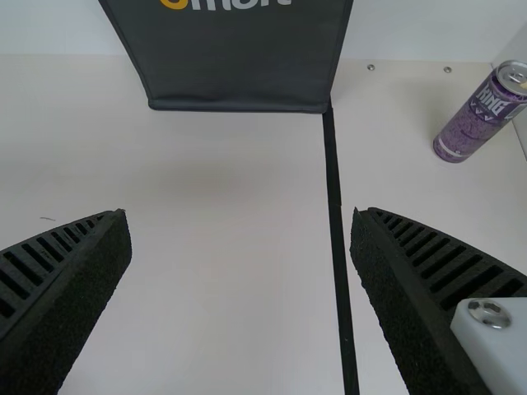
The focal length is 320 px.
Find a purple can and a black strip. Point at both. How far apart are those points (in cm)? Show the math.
Purple can: at (474, 123), depth: about 42.4 cm
Black strip: at (336, 214), depth: about 46.5 cm
Difference across the image: about 21.3 cm
Depth difference = 46.5 - 42.4 = 4.1 cm
Total distance = sqrt(difference across the image^2 + depth difference^2) = sqrt(21.3^2 + 4.1^2) = 21.7 cm
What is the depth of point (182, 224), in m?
0.456
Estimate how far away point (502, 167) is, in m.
0.500
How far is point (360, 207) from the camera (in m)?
0.471
